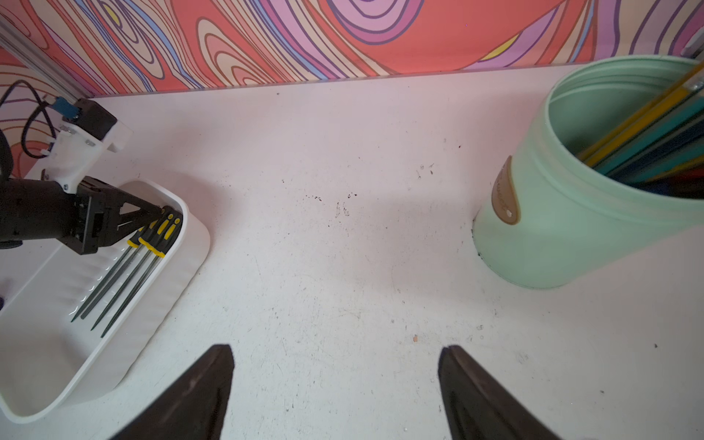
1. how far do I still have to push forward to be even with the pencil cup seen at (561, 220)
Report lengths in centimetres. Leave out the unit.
8.4
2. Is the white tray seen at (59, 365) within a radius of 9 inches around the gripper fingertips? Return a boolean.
false
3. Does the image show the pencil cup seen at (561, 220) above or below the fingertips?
above
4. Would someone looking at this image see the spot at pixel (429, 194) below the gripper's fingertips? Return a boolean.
false
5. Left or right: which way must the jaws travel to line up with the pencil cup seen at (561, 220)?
right
